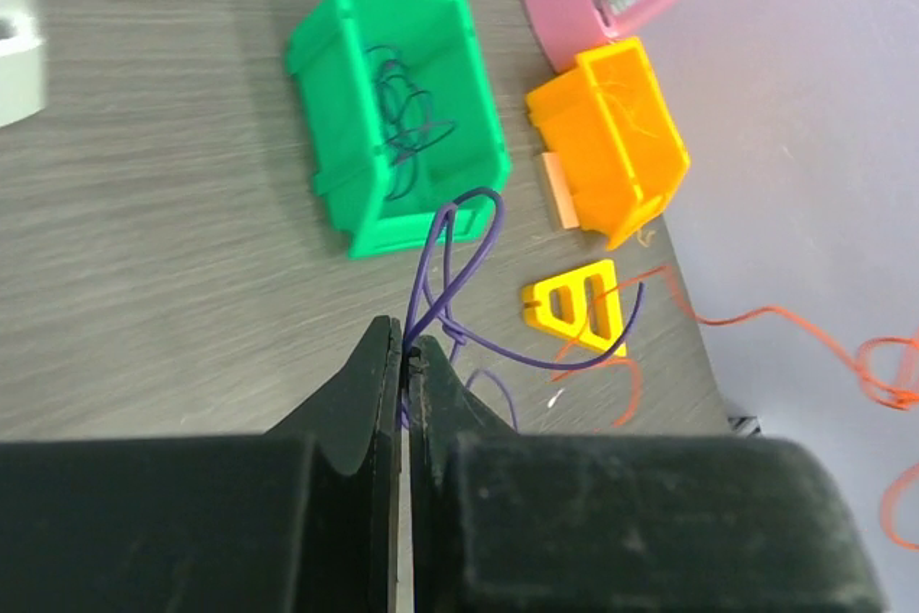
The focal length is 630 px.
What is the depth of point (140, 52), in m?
0.379
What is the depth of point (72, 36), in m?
0.356
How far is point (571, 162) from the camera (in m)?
0.602
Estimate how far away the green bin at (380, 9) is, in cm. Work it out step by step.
Physical size ~ 13.1 cm
Edges: (308, 121), (485, 79)
Size in pixels = sqrt((485 - 308)**2 + (121 - 79)**2) = 182 px
Distance from the camera = focal length * physical size / size in pixels = 630 * 13.1 / 182 = 45.3 cm
